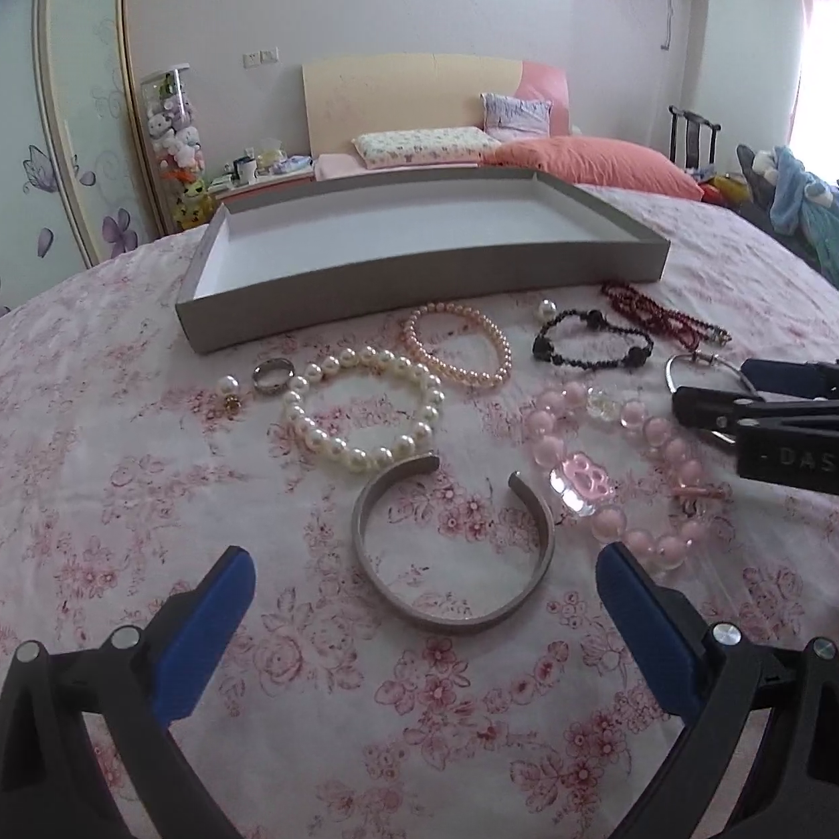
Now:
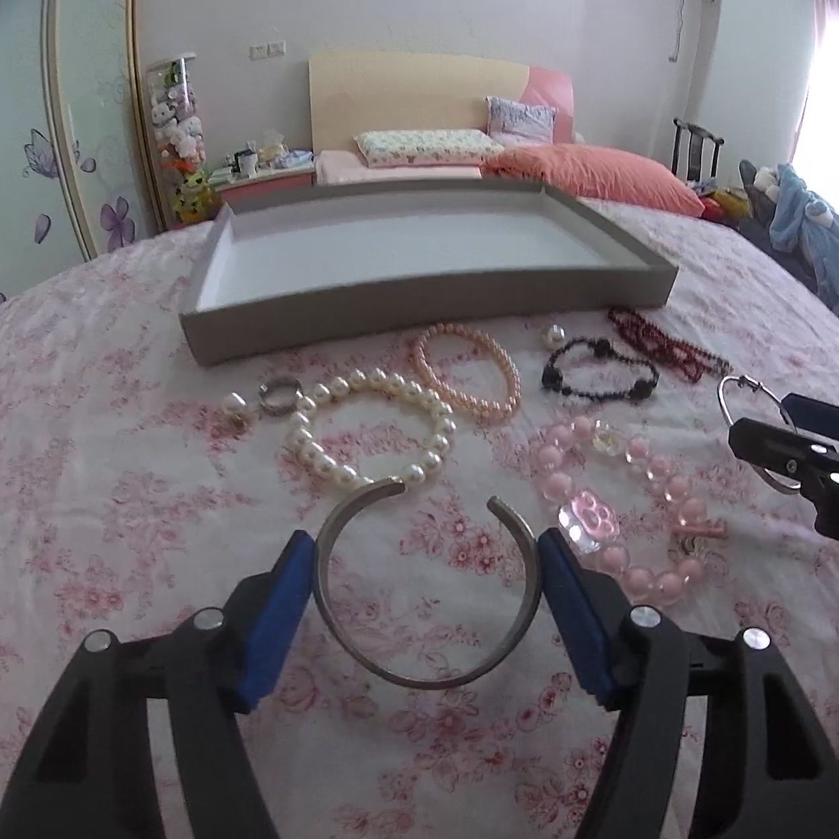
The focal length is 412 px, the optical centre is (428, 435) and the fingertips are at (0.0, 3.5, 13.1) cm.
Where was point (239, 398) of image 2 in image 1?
[233, 380]
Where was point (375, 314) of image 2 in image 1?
[365, 295]
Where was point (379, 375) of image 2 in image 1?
[369, 352]
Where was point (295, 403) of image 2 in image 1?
[288, 382]
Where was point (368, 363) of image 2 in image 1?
[360, 342]
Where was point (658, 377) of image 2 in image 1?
[653, 345]
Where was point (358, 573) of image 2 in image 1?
[345, 541]
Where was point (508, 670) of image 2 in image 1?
[501, 639]
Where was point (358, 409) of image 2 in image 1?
[349, 385]
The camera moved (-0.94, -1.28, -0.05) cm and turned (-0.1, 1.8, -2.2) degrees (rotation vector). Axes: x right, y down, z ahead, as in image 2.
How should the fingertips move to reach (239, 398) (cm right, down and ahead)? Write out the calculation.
In image 1: (233, 380)
Lens distortion: too large to triangulate
Depth ≈ 17.5 cm
Right of the camera ≈ -8.7 cm
Down from the camera ≈ -1.7 cm
From the fingertips = (right, down, depth) − fingertips = (-8.7, -1.7, 17.5) − (0.0, 3.5, 13.1) = (-8.7, -5.2, 4.4) cm
Would closing now pinch that exact spot? no
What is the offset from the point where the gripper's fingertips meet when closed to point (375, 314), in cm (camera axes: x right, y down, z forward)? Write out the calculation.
In image 1: (365, 295)
Lens distortion: too large to triangulate
Depth ≈ 21.0 cm
Right of the camera ≈ -2.8 cm
Down from the camera ≈ -6.4 cm
From the fingertips = (right, down, depth) − fingertips = (-2.8, -6.4, 21.0) − (0.0, 3.5, 13.1) = (-2.8, -9.9, 7.9) cm
Would closing now pinch that exact spot? no
